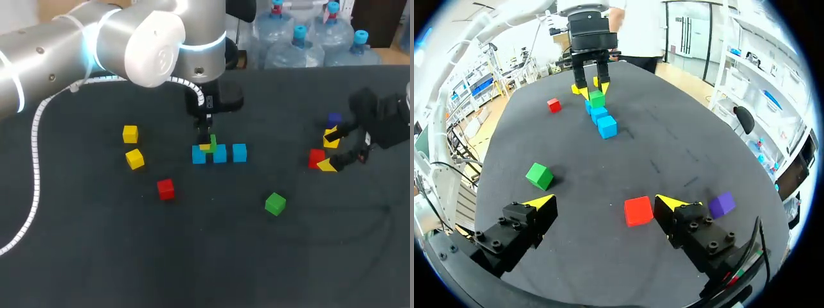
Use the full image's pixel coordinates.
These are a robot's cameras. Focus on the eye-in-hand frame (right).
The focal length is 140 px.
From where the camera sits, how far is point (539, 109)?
37.8cm

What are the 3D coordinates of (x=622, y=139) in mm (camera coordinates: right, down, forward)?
(24, -20, 266)

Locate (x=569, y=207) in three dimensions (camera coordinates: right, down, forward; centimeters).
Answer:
(-6.0, 8.5, 18.1)

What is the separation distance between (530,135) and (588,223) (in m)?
0.25

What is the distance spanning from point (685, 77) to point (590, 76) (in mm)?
3039

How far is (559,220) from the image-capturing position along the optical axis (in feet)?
0.55

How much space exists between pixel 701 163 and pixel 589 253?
0.791 ft

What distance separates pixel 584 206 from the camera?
0.595 feet

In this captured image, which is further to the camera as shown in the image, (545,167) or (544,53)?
(544,53)

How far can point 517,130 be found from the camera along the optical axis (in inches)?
12.56

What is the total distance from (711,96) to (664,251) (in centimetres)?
286.4

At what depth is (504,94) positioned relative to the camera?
8.626ft

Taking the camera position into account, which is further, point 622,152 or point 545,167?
point 622,152

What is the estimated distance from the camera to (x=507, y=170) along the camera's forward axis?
0.23 metres

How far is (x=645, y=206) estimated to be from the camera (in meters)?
0.15

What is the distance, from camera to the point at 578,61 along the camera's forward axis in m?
0.21

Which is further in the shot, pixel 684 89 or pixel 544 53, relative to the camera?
pixel 544 53
